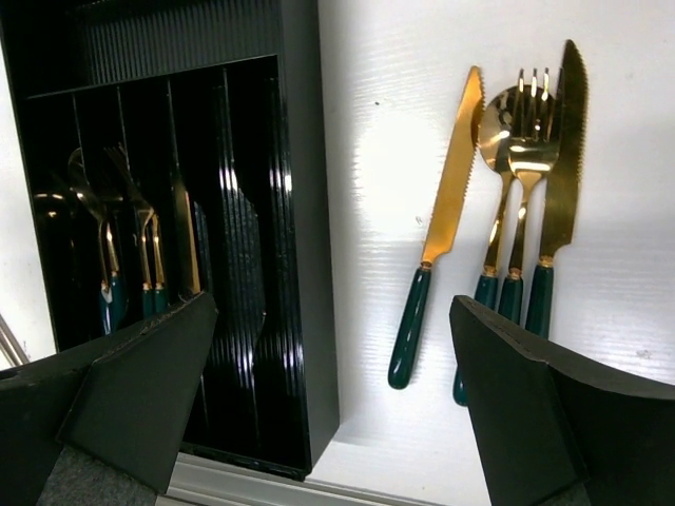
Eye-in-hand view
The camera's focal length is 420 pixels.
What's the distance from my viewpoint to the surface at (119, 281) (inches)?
13.1 in
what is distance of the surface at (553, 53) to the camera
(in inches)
8.3 in
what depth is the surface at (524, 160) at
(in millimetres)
219 mm
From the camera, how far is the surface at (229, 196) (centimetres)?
29.1 cm
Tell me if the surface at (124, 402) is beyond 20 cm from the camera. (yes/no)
no
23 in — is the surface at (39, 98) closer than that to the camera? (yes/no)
yes
